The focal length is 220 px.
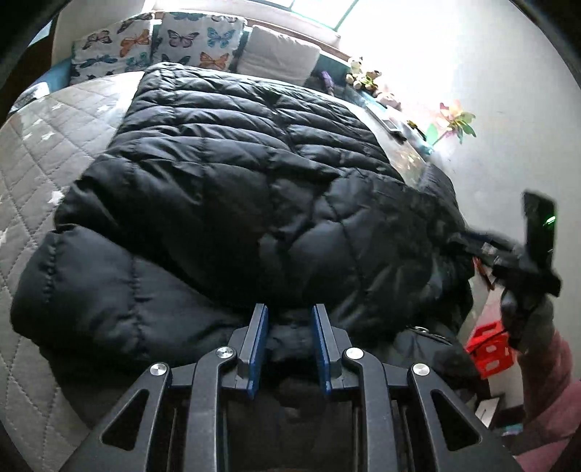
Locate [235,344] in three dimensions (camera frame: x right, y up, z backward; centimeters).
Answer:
(-2.2, -3.8, -8.2)

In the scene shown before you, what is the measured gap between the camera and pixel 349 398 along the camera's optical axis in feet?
0.217

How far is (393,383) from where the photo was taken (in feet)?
0.208

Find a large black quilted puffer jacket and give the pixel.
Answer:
[232,174]

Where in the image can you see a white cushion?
(280, 55)

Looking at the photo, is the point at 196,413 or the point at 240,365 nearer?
the point at 196,413

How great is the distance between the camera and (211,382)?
5.8 centimetres

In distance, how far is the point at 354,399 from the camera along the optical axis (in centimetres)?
6.4

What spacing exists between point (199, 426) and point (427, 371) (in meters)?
0.077

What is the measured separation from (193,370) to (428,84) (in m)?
2.587

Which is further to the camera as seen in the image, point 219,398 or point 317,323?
point 317,323

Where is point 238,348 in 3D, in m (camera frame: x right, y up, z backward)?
(-0.020, -0.039, -0.080)

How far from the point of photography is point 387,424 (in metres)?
0.043

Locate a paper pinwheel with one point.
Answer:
(454, 120)

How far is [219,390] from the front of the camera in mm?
56

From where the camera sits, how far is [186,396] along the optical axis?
0.192ft

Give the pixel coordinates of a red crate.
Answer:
[490, 349]

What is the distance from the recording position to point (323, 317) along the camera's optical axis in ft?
0.348

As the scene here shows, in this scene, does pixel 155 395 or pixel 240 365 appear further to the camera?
pixel 240 365

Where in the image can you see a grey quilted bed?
(44,145)

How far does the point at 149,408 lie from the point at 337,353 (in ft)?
0.230
